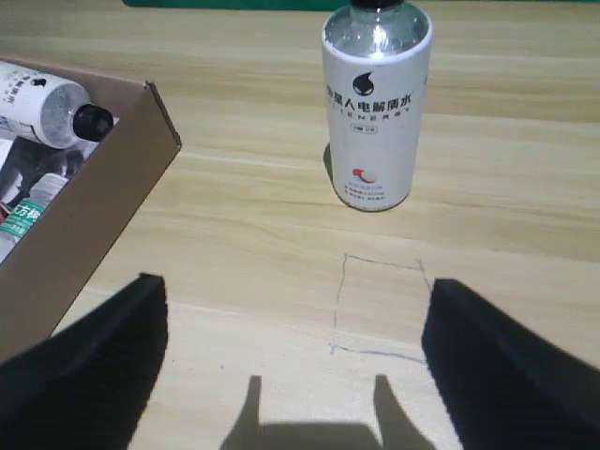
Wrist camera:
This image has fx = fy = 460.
**Depth estimate for the spot at (531,152), please.**
39.3 centimetres

**In three-dimensional space, how far apart are the spot at (487,61) and the spot at (244,232)?**
30.2 centimetres

**Which is nearer to us in this shot, the spot at (511,81) or the spot at (536,290)?**
the spot at (536,290)

**How much distance separates the camera from the spot at (22,295)?**
30.7 centimetres

**What's the depth to the spot at (487,61)?**
46.8 centimetres

